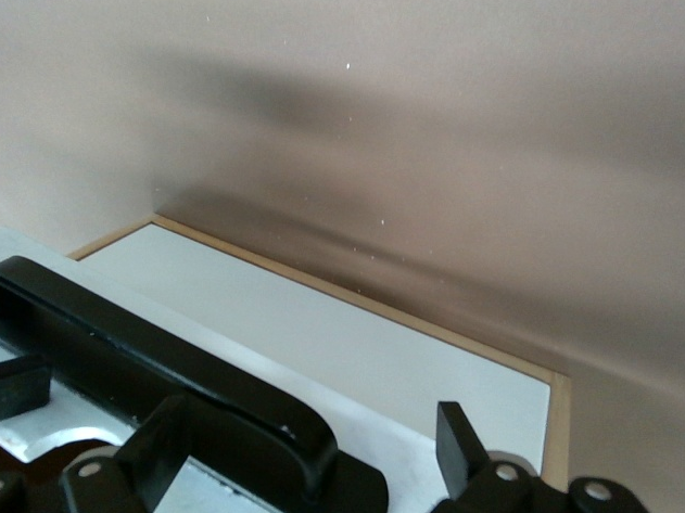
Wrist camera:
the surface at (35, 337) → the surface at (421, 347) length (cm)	20.2
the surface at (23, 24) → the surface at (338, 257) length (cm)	30.4
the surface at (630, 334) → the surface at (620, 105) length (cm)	12.4
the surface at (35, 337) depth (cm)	17.9
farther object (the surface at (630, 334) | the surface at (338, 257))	surface at (338, 257)
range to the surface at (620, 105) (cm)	18.0
